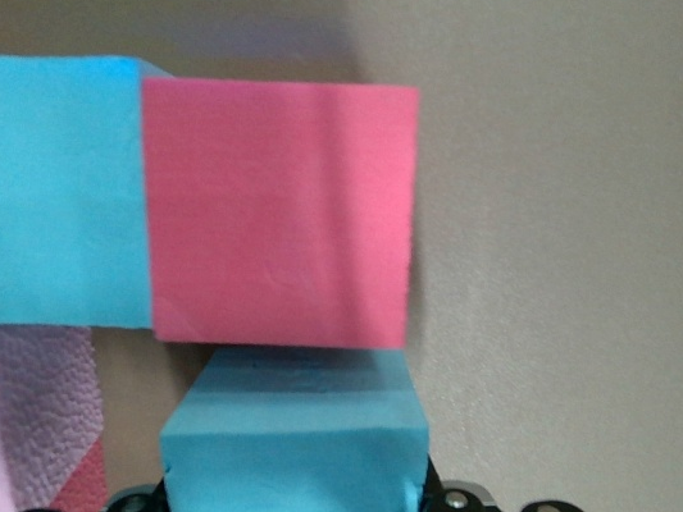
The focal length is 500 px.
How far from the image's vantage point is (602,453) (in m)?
0.189

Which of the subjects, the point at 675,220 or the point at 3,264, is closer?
the point at 3,264

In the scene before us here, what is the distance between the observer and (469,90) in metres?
0.164

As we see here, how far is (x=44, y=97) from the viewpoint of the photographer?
99 millimetres

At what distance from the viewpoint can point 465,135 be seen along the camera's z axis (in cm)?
16.6

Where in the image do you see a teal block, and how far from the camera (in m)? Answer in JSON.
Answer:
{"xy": [30, 191], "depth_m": 0.102}

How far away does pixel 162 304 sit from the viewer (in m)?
0.108

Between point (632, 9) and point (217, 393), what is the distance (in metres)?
0.172

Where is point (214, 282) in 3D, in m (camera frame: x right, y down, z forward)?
(-0.027, 0.006, 0.107)

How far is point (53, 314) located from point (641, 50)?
18.7cm

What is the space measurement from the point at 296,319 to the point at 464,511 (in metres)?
0.056

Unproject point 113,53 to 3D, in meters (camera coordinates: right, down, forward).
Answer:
(-0.074, -0.066, 0.161)

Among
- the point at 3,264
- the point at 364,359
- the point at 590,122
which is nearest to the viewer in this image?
the point at 3,264

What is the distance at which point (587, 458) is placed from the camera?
0.622 ft

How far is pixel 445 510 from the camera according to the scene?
10.8cm

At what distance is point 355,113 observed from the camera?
101 mm

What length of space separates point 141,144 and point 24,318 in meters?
0.047

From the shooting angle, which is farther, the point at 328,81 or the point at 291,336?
the point at 328,81
